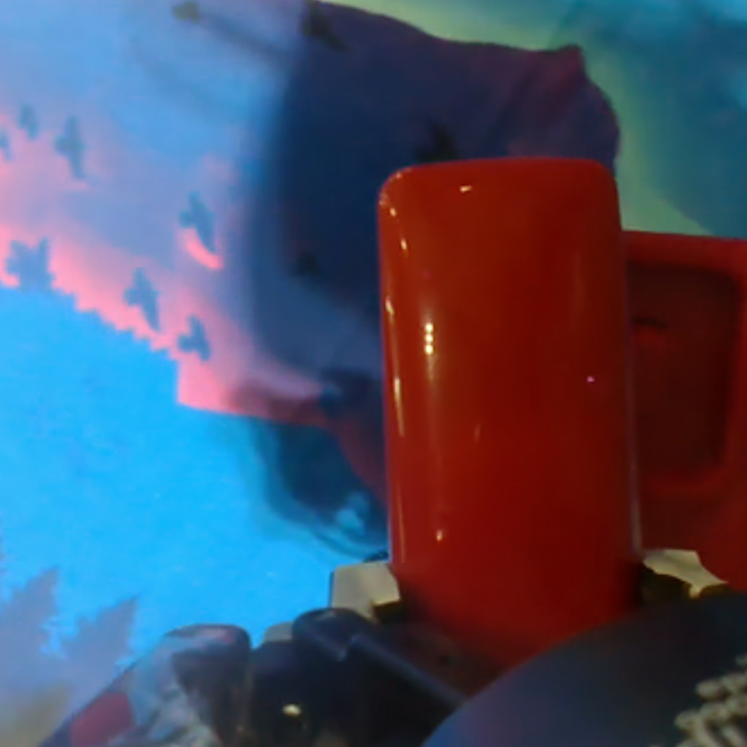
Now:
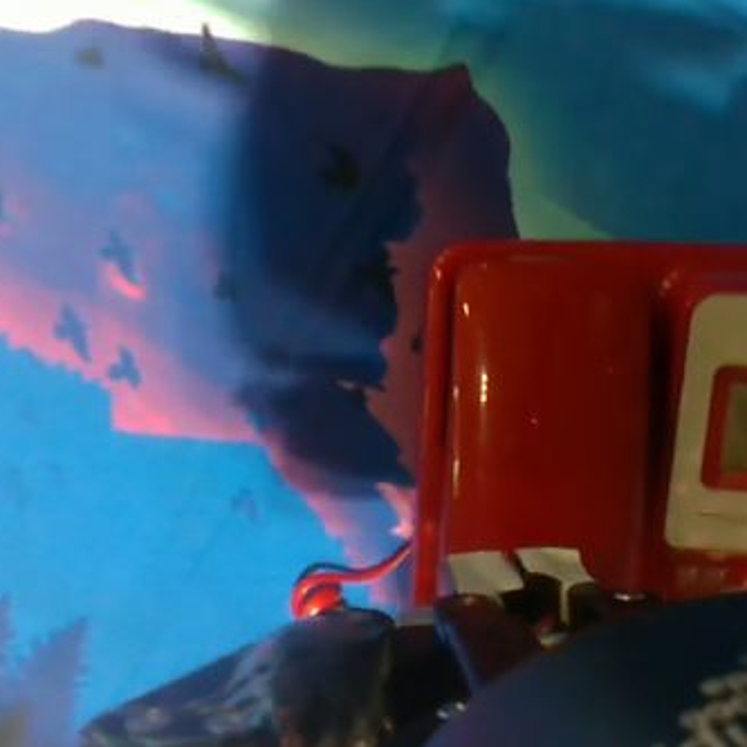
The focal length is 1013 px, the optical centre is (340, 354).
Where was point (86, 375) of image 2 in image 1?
[154, 345]
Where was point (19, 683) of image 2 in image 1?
[60, 662]
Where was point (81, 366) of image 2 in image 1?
[150, 335]
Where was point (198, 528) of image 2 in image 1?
[260, 513]
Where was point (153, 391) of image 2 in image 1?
[223, 366]
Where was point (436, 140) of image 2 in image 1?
[540, 124]
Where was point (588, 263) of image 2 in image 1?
[713, 259]
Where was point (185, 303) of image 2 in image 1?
[263, 277]
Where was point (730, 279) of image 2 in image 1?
out of view
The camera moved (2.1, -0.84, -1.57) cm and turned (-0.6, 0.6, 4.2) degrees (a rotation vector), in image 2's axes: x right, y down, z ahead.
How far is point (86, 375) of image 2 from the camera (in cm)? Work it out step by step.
In image 1: (154, 345)
Lens distortion: small
With the camera's turn undone = (154, 345) rotated by (0.6, -0.6, -4.2) degrees = (142, 348)
Shift in x = 142 - 86 = 56 px
Pixels from centre = 142 - 340 = -198 px
Depth = (focal length × move right - pixels from centre × move ahead) / shift = (1013 × 2.1 - (-198) × (-1.57)) / 56 = (2127.3 - 310.86) / 56 = 1816.44 / 56 = 32.4 cm
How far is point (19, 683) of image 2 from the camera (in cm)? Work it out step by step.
In image 1: (60, 662)
Lens distortion: small
With the camera's turn undone = (60, 662) rotated by (0.6, -0.6, -4.2) degrees = (72, 671)
Shift in x = 72 - 19 = 53 px
Pixels from centre = 72 - 340 = -268 px
Depth = (focal length × move right - pixels from centre × move ahead) / shift = (1013 × 2.1 - (-268) × (-1.57)) / 53 = (2127.3 - 420.76) / 53 = 1706.54 / 53 = 32.2 cm
